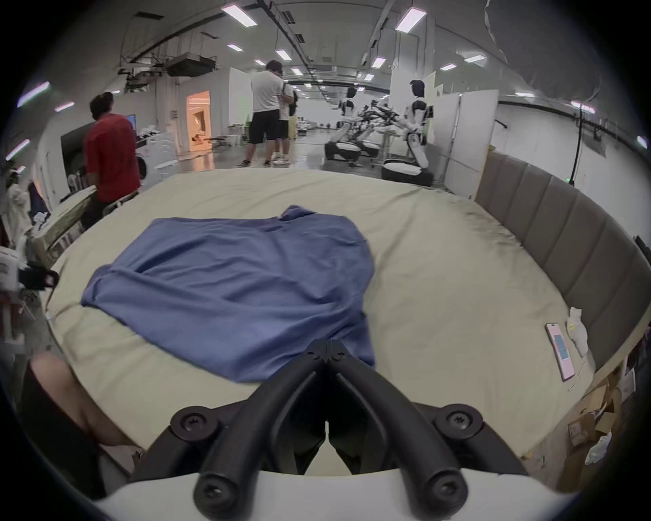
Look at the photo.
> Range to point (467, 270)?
39.1 centimetres
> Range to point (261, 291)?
29.8 centimetres
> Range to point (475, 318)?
28.1 centimetres
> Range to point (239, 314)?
25.9 centimetres
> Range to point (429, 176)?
216.1 centimetres
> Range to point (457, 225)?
59.5 centimetres
